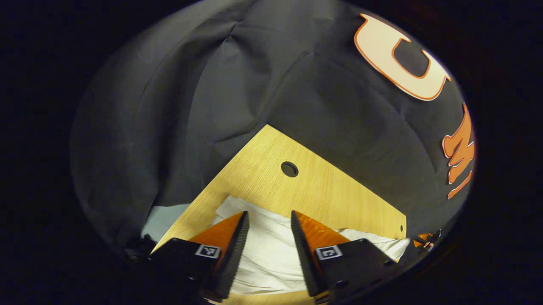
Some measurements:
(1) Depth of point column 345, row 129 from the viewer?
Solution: The camera is 354 mm from point column 345, row 129.
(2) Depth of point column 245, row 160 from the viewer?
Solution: The camera is 332 mm from point column 245, row 160.
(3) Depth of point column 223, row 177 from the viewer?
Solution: The camera is 275 mm from point column 223, row 177.
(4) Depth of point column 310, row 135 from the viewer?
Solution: The camera is 431 mm from point column 310, row 135.
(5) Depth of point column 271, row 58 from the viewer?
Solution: The camera is 251 mm from point column 271, row 58.
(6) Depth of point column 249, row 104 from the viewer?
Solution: The camera is 345 mm from point column 249, row 104.
